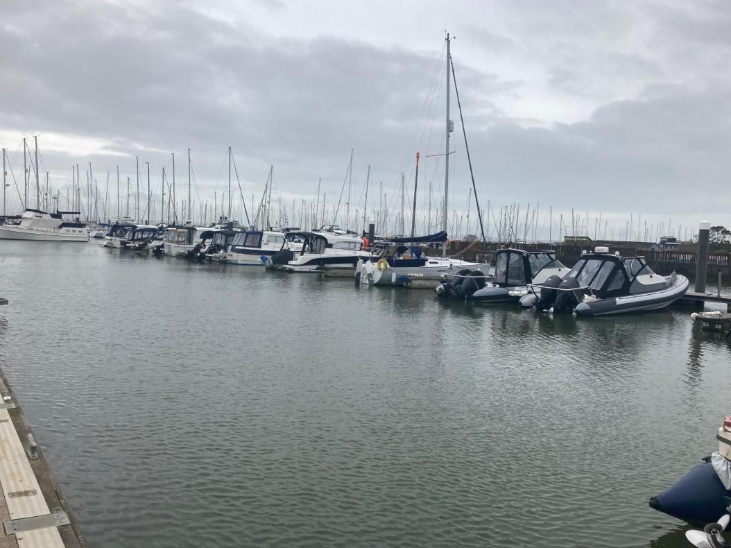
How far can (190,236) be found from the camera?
65261mm

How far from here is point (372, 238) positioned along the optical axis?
172 feet

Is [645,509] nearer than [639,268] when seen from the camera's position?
Yes

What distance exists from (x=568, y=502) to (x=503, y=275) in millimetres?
25675

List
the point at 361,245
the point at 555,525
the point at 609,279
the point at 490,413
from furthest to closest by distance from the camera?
the point at 361,245, the point at 609,279, the point at 490,413, the point at 555,525

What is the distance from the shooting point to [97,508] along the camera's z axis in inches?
275

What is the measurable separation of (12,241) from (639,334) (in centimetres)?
7209

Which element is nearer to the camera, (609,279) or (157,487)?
(157,487)

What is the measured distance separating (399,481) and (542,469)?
2.11 meters

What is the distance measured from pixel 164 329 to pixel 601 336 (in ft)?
47.6

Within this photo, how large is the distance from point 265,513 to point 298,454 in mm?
1831

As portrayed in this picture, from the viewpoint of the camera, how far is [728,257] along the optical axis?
5665 cm

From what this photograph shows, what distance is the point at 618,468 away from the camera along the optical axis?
904 cm

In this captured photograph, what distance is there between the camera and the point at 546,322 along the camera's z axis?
1009 inches

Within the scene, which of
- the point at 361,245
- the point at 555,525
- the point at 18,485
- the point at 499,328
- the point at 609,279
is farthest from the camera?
the point at 361,245

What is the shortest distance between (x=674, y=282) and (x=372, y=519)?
27.6 meters

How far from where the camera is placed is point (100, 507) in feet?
23.1

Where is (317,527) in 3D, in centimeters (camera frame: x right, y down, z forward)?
(-52, 272, 688)

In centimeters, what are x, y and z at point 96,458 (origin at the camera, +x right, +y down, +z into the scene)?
(-354, 243, 843)

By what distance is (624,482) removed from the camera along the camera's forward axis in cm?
855

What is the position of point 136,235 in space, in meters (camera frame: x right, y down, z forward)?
(-26.71, -4.49, 75.12)

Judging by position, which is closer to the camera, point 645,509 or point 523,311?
point 645,509

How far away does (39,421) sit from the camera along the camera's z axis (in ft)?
32.0
